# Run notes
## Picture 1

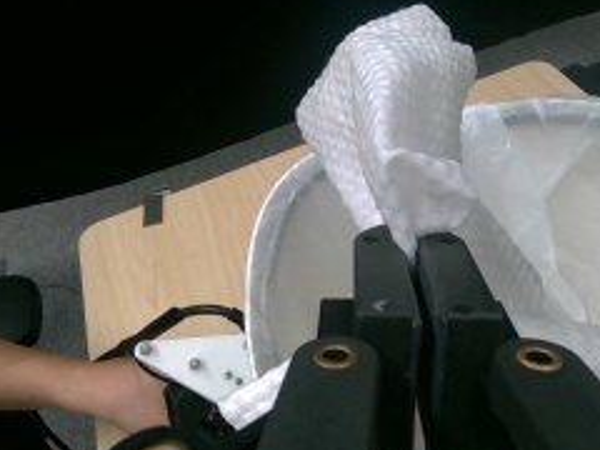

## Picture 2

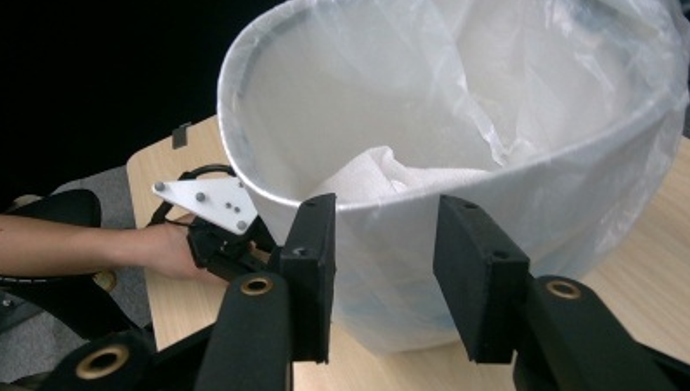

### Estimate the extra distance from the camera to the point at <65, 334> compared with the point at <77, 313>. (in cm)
63 cm, approximately.

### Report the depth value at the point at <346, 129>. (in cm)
The point at <346, 129> sits about 29 cm away.

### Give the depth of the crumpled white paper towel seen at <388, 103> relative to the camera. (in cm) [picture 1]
It's 12 cm away.

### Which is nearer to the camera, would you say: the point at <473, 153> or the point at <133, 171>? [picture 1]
That would be the point at <473, 153>.

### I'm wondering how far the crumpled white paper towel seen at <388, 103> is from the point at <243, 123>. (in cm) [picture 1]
130 cm or so.

